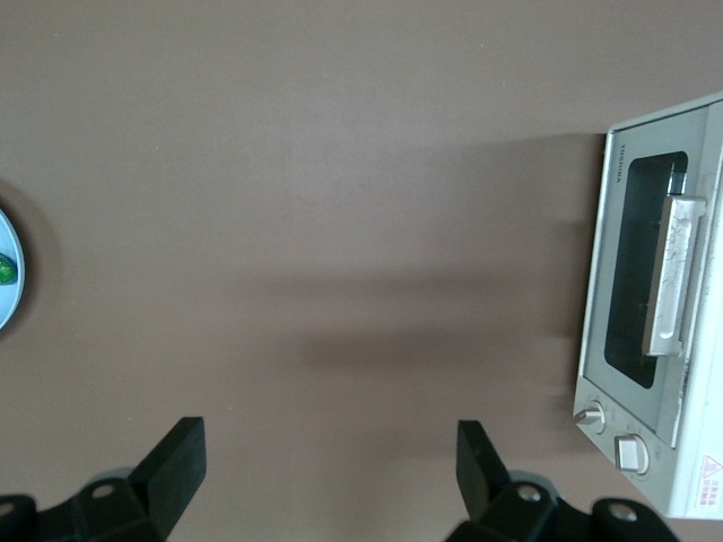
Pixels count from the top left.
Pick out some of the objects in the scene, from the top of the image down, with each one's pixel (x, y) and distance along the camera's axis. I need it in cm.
- green vegetable: [8, 269]; 51.6 cm
- light blue plate: [10, 295]; 52.9 cm
- white toaster oven: [649, 395]; 40.8 cm

